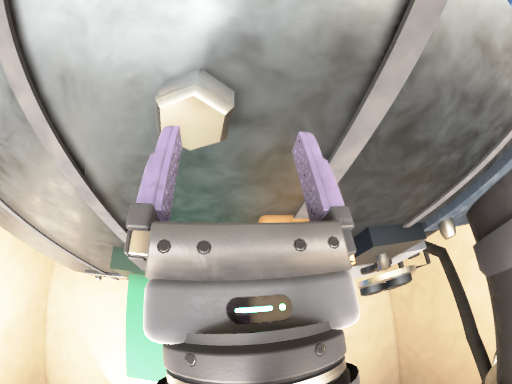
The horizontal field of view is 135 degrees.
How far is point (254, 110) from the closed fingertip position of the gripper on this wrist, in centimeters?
7.1

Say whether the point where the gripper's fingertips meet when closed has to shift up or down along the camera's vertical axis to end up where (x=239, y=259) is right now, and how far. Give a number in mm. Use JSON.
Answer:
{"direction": "down", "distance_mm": 53}

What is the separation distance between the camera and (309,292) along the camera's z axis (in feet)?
0.199

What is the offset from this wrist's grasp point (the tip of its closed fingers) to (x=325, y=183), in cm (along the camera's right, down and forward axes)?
(4.4, 2.8, -2.4)

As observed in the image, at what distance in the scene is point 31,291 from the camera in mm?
2045

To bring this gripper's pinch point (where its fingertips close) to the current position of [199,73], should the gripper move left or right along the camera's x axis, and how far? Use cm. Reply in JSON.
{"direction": "left", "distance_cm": 3.2}

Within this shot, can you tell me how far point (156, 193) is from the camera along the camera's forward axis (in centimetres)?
8.6

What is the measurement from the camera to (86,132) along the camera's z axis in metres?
0.177

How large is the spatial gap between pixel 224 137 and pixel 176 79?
63 millimetres

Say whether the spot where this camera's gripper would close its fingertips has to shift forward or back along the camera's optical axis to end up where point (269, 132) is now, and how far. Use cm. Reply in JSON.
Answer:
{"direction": "forward", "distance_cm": 8.2}

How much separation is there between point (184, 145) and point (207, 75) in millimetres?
61

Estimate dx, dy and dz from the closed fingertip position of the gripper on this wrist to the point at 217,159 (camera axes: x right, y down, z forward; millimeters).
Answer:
(-33, -4, 110)

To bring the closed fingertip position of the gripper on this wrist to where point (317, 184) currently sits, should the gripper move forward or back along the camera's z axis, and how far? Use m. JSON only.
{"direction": "back", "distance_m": 0.024}

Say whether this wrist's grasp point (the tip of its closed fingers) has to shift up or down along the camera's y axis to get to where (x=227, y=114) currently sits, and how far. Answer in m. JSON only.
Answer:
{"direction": "up", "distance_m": 0.025}

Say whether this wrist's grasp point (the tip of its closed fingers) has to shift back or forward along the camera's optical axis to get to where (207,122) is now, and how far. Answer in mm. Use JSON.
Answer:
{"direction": "forward", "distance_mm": 30}

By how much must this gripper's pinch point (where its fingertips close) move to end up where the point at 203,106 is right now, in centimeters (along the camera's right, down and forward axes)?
(-2.7, -2.8, 1.7)

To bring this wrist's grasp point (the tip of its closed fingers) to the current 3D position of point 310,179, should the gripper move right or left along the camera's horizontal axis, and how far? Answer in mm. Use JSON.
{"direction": "right", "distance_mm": 38}

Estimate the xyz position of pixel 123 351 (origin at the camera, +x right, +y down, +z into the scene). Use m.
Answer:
(-2.164, 2.605, 2.417)

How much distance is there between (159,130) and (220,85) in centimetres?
6.1

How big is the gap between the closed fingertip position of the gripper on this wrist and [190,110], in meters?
0.049
